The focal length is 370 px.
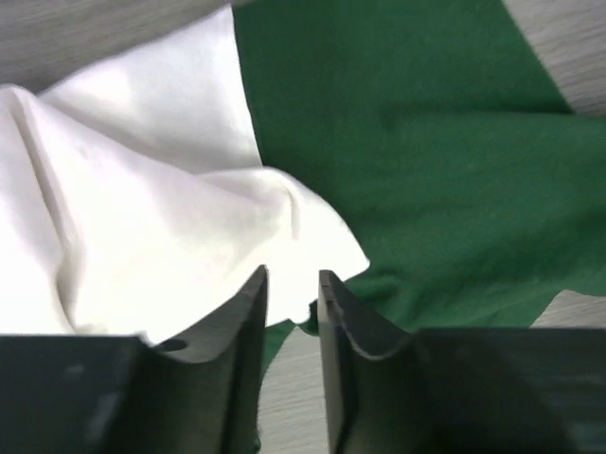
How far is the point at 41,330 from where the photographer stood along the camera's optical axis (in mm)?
157

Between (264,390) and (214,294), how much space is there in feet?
0.360

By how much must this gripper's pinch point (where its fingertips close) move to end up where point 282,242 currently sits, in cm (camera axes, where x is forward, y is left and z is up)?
(2.4, 0.7, 1.2)

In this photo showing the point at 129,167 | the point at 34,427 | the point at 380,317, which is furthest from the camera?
the point at 129,167

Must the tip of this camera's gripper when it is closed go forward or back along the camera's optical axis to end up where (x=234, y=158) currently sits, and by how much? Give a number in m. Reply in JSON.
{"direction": "forward", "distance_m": 0.039}

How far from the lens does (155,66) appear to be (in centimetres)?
17.0

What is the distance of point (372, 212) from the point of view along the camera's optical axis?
7.97 inches

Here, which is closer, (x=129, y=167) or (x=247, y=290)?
(x=247, y=290)

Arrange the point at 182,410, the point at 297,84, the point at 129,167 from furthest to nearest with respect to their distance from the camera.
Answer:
1. the point at 297,84
2. the point at 129,167
3. the point at 182,410

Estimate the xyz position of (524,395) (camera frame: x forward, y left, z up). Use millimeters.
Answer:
(31, -18, -14)

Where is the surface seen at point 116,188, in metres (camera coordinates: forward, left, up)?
(0.152, 0.077, 0.017)

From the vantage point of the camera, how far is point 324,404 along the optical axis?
257 mm

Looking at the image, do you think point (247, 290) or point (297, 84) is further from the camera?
point (297, 84)

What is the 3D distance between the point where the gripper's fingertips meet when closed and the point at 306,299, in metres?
0.050

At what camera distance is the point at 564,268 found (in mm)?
210

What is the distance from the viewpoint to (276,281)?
0.183 metres

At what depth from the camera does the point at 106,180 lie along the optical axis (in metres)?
0.152

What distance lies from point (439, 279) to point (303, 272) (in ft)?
0.290

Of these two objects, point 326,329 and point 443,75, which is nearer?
point 326,329

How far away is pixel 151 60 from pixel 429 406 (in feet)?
0.597

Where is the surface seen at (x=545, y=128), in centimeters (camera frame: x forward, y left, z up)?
(19.1, -12.6, 5.3)

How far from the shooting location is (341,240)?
0.184m

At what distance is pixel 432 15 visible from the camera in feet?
0.553

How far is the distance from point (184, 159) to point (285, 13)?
0.083m

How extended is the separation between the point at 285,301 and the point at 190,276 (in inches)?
2.06

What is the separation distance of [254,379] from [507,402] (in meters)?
0.081

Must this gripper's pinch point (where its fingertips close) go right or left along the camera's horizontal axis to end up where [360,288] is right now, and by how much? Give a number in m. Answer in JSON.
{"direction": "right", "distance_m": 0.036}
